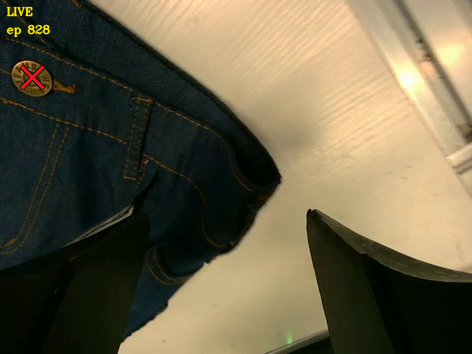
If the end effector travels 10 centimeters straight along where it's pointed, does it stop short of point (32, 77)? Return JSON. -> {"value": false}
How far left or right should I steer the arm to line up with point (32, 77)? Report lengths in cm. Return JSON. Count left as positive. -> {"left_cm": 11.6}
